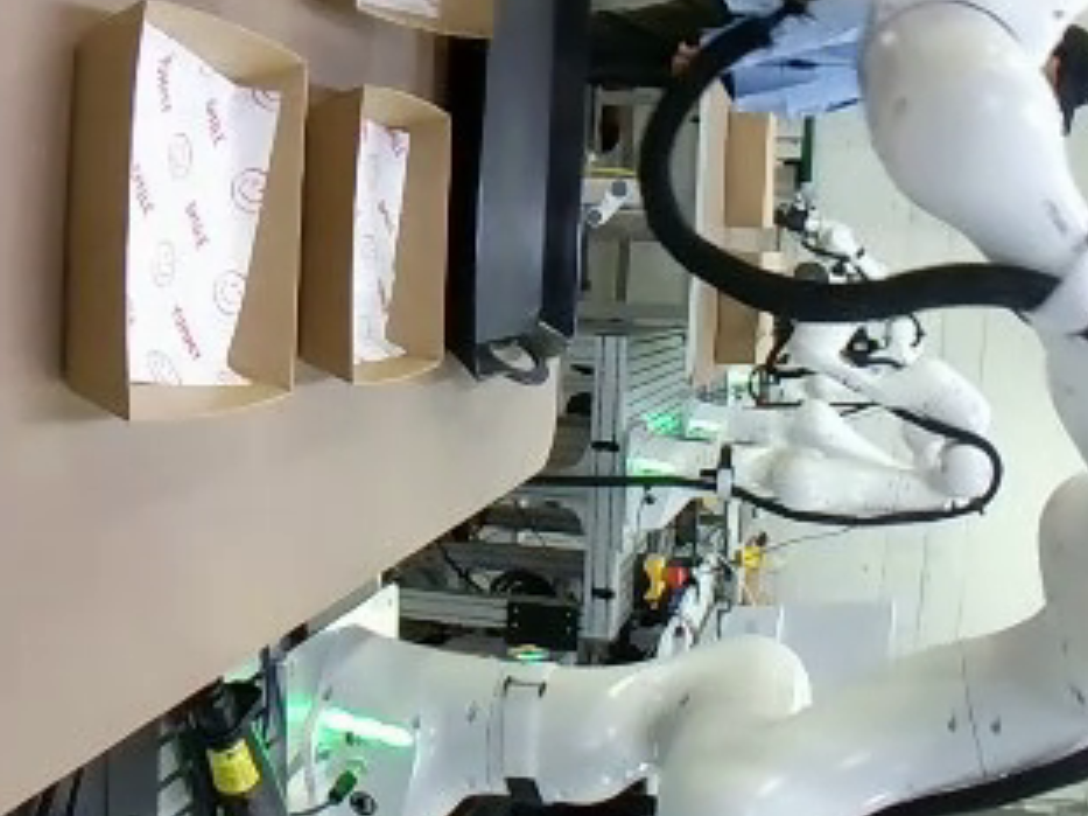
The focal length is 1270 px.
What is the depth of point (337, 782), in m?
0.974
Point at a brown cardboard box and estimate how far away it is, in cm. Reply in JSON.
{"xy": [341, 134], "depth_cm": 58.2}
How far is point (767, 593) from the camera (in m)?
3.240
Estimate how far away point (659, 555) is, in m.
2.779
